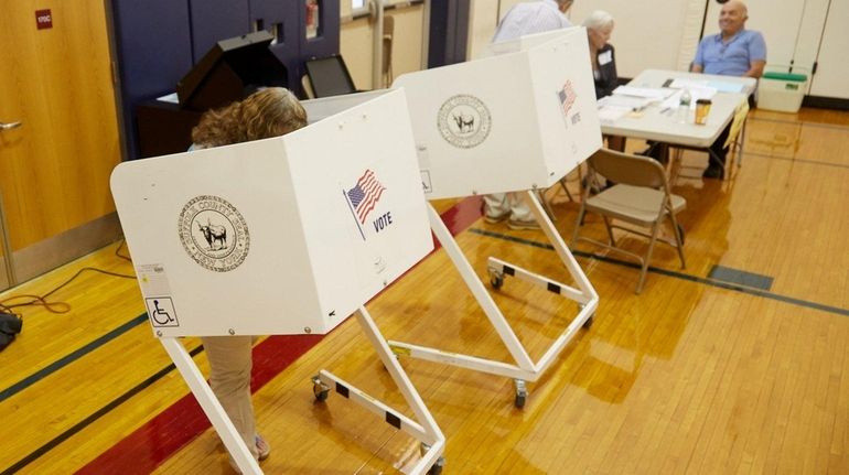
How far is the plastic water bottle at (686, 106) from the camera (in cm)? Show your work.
Opposite edges: (687, 89), (684, 122)
Physical span ≈ 21.5 cm
Span in the image = √((687 − 684)² + (122 − 89)²) = 33 px
Focal length ≈ 770 px
Depth = focal length × physical span ÷ span in the image = 770 × 21.5 ÷ 33 = 501.7 cm
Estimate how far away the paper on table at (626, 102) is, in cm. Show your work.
Opposite edges: (598, 100), (648, 102)
Physical span ≈ 33.5 cm
Span in the image = √((648 − 598)² + (102 − 100)²) = 50 px
Depth = focal length × physical span ÷ span in the image = 770 × 33.5 ÷ 50 = 515.9 cm
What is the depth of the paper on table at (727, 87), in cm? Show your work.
Opposite edges: (709, 84), (745, 88)
Physical span ≈ 26.2 cm
Span in the image = √((745 − 709)² + (88 − 84)²) = 36 px
Depth = focal length × physical span ÷ span in the image = 770 × 26.2 ÷ 36 = 560.4 cm
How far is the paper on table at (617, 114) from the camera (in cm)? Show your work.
Opposite edges: (598, 115), (632, 110)
Physical span ≈ 21.6 cm
Span in the image = √((632 − 598)² + (115 − 110)²) = 34 px
Depth = focal length × physical span ÷ span in the image = 770 × 21.6 ÷ 34 = 489.2 cm
